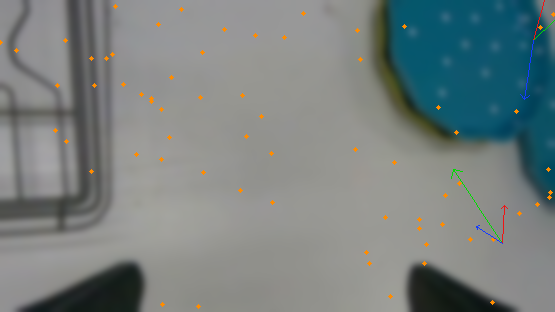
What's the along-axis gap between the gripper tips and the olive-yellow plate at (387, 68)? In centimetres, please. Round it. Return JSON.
{"estimate_cm": 29}
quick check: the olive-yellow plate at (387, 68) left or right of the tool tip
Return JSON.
{"estimate": "right"}
